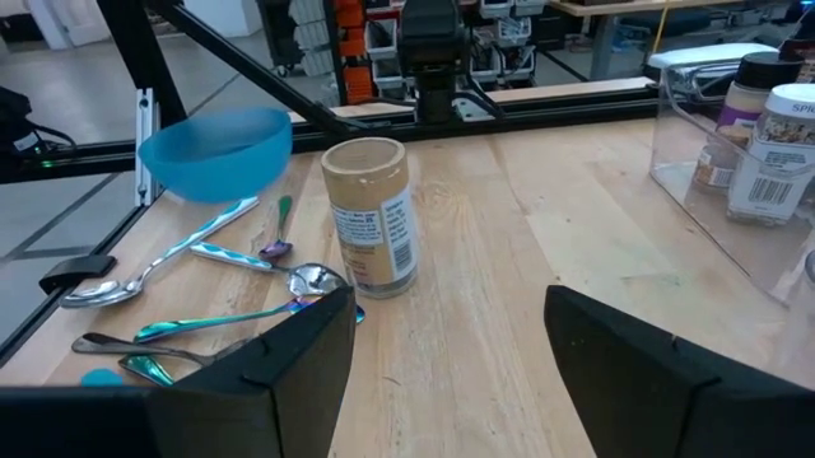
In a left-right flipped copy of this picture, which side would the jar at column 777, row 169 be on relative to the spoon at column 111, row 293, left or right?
Left.
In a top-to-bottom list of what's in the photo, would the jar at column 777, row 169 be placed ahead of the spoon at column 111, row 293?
Yes.
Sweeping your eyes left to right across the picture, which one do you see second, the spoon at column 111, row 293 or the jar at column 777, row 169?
The jar.
